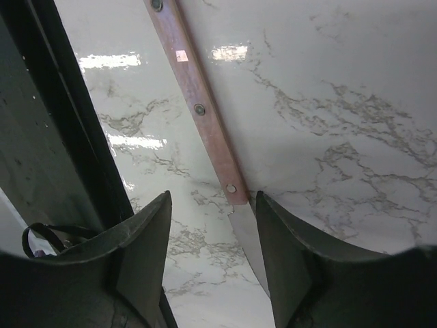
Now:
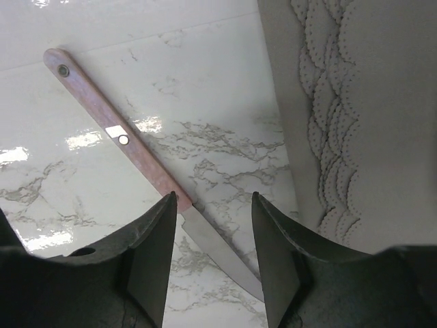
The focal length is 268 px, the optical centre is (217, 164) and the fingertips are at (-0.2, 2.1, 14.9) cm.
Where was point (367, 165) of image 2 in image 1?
out of view
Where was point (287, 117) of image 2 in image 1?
out of view
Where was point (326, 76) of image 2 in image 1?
out of view
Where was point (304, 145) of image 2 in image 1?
out of view
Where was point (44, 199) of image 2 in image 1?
[143, 136]
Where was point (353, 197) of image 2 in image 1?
out of view
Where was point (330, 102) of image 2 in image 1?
out of view
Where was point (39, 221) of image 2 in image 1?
[136, 156]
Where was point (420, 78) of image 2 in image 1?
out of view
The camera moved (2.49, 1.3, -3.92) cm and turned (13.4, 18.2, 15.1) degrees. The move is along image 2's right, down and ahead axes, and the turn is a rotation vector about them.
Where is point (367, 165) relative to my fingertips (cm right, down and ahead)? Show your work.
In image 1: out of view, so can't triangulate
Depth by eye ≈ 16.2 cm
Right of the camera = (x - centre x) × depth / focal length = (367 - 217) × 16.2 / 268 = 9.1 cm
Down from the camera = (y - centre y) × depth / focal length = (165 - 164) × 16.2 / 268 = 0.1 cm
From the fingertips = (right, down, depth) - fingertips = (9.1, 0.1, 16.2) - (-0.2, 2.1, 14.9) = (9.3, -2.0, 1.3) cm
Between the fingers? no
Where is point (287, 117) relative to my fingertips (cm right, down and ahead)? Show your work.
In image 1: out of view, so can't triangulate
Depth by eye ≈ 14.6 cm
Right of the camera = (x - centre x) × depth / focal length = (287 - 217) × 14.6 / 268 = 3.8 cm
Down from the camera = (y - centre y) × depth / focal length = (117 - 164) × 14.6 / 268 = -2.6 cm
From the fingertips = (right, down, depth) - fingertips = (3.8, -2.6, 14.6) - (-0.2, 2.1, 14.9) = (4.0, -4.7, -0.3) cm
Between the fingers? no
